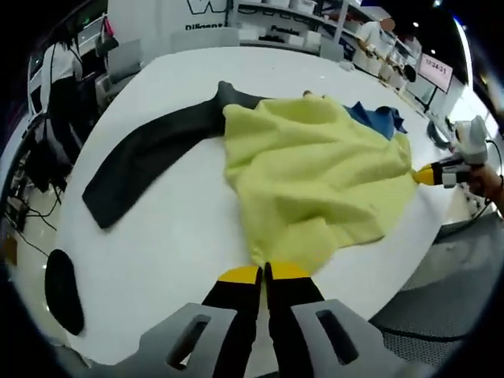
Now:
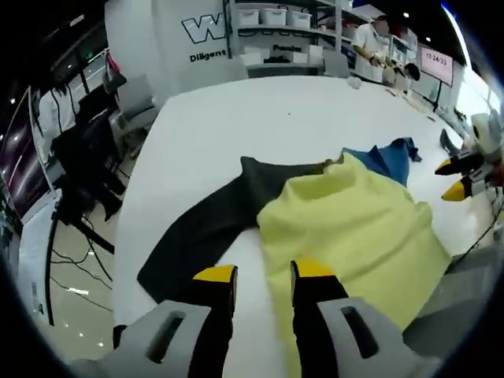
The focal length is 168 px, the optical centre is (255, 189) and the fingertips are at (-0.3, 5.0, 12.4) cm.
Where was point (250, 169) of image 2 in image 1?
[226, 91]
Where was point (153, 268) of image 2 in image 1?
[100, 182]
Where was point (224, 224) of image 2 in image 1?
[190, 127]
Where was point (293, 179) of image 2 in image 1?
[268, 100]
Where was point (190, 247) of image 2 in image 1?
[145, 153]
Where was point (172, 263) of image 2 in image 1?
[120, 171]
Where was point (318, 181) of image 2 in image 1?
[294, 103]
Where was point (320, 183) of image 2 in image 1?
[297, 106]
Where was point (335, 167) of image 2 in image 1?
[315, 97]
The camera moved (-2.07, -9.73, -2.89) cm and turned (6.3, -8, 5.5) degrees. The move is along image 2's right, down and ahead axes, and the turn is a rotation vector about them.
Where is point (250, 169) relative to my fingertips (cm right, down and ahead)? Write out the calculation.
In image 1: (226, 91)
Lens distortion: too large to triangulate
Depth: about 27.8 cm
Right of the camera = (x - centre x) * depth / focal length = (250 - 255) * 27.8 / 168 = -0.8 cm
Down from the camera = (y - centre y) * depth / focal length = (169 - 189) * 27.8 / 168 = -3.3 cm
Offset = (right, down, depth) - fingertips = (-0.8, -3.3, 27.8) - (-0.3, 5.0, 12.4) = (-0.5, -8.3, 15.4) cm
Between the fingers? no
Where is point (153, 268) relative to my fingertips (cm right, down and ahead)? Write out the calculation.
In image 1: (100, 182)
Lens distortion: too large to triangulate
Depth: about 19.6 cm
Right of the camera: about -15.2 cm
Down from the camera: about 11.9 cm
Offset = (right, down, depth) - fingertips = (-15.2, 11.9, 19.6) - (-0.3, 5.0, 12.4) = (-14.9, 6.9, 7.2) cm
Between the fingers? no
